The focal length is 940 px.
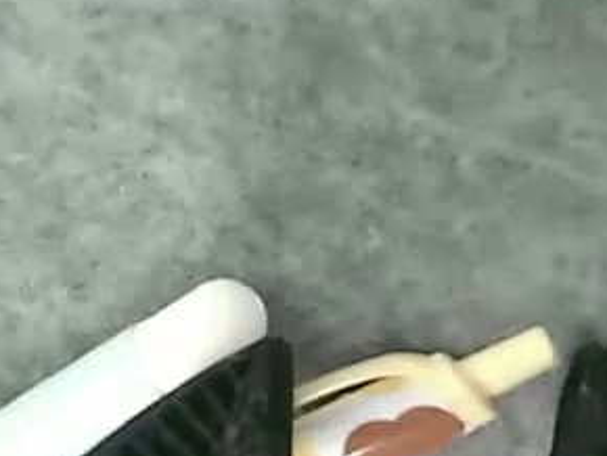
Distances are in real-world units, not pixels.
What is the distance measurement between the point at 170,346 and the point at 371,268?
1.11 inches

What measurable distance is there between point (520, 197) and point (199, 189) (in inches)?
1.60

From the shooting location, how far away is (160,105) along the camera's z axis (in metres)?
0.120

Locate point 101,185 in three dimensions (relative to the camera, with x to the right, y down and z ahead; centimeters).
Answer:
(-2.6, -0.6, 12.4)

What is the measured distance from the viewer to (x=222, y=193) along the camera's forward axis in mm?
121

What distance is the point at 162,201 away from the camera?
0.123 meters

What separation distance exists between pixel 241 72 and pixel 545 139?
0.038 m

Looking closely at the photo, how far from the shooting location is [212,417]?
113mm

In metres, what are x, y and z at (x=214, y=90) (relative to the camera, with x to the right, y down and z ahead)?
(-0.011, -0.017, 0.118)

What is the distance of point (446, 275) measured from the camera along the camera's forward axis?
0.119 meters

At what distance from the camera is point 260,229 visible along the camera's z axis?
0.122 m

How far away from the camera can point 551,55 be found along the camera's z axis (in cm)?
11.0

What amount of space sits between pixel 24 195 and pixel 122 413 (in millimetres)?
31

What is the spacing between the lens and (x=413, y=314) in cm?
12.1
